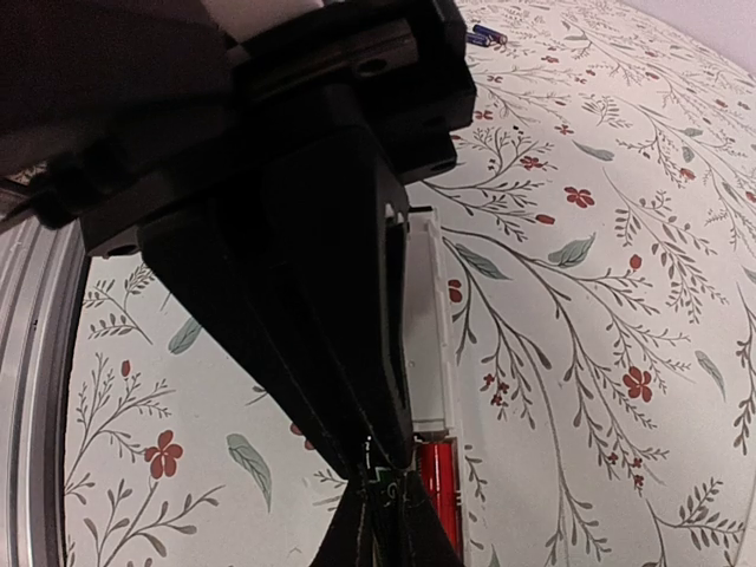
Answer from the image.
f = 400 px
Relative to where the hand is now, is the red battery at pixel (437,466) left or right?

right

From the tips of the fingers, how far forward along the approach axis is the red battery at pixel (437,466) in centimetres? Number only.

0.9

